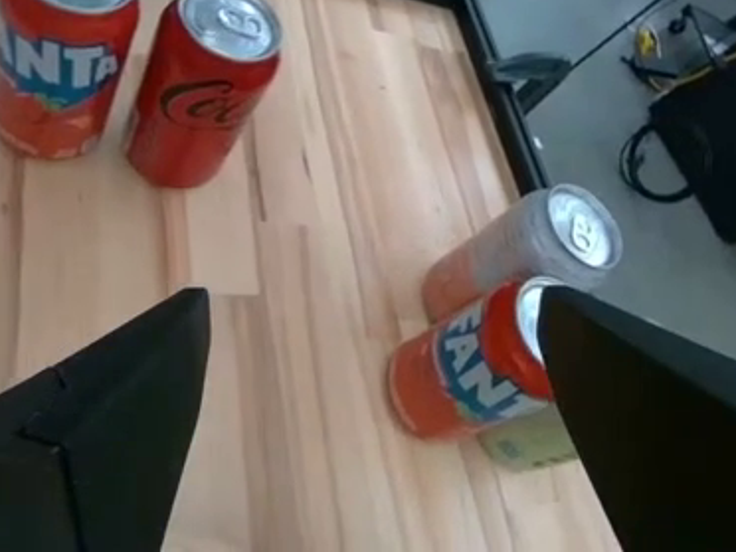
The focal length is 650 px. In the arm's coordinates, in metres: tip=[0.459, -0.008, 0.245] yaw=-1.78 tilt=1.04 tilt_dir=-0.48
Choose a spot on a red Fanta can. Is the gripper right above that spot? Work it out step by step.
Red Fanta can: at (481, 361)
Where the gripper would land: (116, 530)
Offset right in the picture ≈ 0.148 m
Offset up in the picture ≈ 0.073 m
Picture right, in the arm's axes = (cos(yaw), sin(yaw)) = (cos(-1.78), sin(-1.78)) = (-0.208, -0.978)
Picture up, in the arm's axes = (-sin(yaw), cos(yaw)) = (0.978, -0.208)
Move = offset right × picture right + offset up × picture up = 0.148 × (-0.208, -0.978) + 0.073 × (0.978, -0.208) = (0.041, -0.160) m
New position = tip + move = (0.459, -0.008) + (0.041, -0.160) = (0.500, -0.168) m
Distance to move = √(0.041² + (-0.160)²) = 0.165 m
Lined up (within 0.02 m)? 0.165 ≥ 0.02, so no
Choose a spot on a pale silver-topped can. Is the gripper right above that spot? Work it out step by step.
Pale silver-topped can: at (535, 250)
Where the gripper would land: (116, 530)
Offset right in the picture ≈ 0.185 m
Offset up in the picture ≈ 0.138 m
Picture right, in the arm's axes = (cos(yaw), sin(yaw)) = (cos(-1.78), sin(-1.78)) = (-0.208, -0.978)
Picture up, in the arm's axes = (-sin(yaw), cos(yaw)) = (0.978, -0.208)
Move = offset right × picture right + offset up × picture up = 0.185 × (-0.208, -0.978) + 0.138 × (0.978, -0.208) = (0.096, -0.210) m
New position = tip + move = (0.459, -0.008) + (0.096, -0.210) = (0.555, -0.218) m
Distance to move = √(0.096² + (-0.210)²) = 0.231 m
Lined up (within 0.02 m)? 0.231 ≥ 0.02, so no
